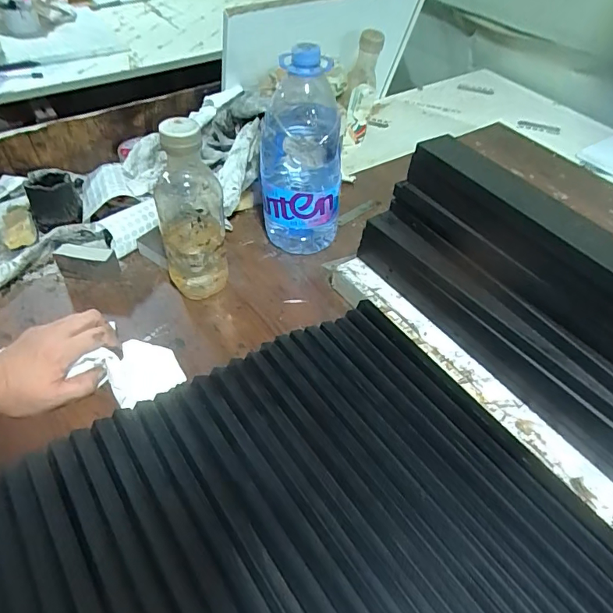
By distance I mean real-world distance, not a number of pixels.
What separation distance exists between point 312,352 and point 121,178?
417 mm

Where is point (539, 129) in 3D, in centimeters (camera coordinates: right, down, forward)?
(44.0, -33.4, 86.7)

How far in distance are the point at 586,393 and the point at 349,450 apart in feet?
0.663

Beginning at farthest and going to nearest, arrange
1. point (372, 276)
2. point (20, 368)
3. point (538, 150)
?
1. point (538, 150)
2. point (372, 276)
3. point (20, 368)

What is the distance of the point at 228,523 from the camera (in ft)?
1.190

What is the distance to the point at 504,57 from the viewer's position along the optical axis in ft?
3.161

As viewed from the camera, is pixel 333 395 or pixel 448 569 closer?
pixel 448 569

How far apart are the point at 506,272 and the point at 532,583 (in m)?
0.248

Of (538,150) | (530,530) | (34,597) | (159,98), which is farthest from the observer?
(538,150)

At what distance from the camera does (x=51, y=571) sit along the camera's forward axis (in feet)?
1.110

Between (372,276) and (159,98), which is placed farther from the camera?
(159,98)

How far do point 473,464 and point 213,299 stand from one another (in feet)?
1.131

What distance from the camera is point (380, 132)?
859mm

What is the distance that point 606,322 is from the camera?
1.167ft

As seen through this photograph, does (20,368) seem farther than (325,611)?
Yes

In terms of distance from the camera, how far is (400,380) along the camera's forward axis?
45.0 cm

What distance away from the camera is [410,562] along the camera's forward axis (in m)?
0.348

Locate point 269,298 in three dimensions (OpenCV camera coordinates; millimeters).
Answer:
(-47, -10, 585)

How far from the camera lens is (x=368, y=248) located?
1.812 feet

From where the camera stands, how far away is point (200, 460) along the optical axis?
15.62 inches

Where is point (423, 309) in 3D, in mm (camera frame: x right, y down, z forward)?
(129, 3, 507)

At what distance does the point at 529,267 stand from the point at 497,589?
0.251 metres

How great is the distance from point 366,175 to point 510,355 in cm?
43.3
